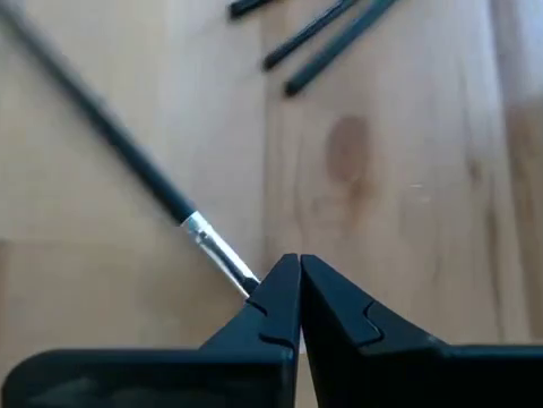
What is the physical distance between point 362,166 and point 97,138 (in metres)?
0.085

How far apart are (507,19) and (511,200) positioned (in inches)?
3.22

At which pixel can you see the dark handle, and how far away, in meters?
(93, 118), 0.110 meters

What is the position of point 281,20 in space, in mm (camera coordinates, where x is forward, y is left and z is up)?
(133, -3, 66)

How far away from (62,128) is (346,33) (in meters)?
0.103

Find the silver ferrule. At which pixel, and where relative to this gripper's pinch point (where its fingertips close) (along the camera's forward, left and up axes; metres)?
[218, 255], offset (-0.001, 0.025, 0.003)

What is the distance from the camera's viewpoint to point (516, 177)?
0.138m

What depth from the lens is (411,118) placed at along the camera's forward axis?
13.4 cm

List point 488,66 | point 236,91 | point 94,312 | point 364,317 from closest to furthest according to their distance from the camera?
point 364,317, point 94,312, point 236,91, point 488,66

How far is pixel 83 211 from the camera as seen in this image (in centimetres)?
10.4

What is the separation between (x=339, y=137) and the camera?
0.414 feet

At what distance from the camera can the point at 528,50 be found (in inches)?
6.11

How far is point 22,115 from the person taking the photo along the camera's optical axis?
0.106 m

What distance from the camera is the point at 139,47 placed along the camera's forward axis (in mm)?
119

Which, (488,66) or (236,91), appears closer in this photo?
(236,91)

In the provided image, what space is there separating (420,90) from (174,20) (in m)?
0.092

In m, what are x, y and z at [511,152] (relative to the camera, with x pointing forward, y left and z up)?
(0.140, -0.092, 0.020)

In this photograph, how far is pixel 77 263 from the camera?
0.100 m

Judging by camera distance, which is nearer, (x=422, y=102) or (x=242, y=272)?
(x=242, y=272)
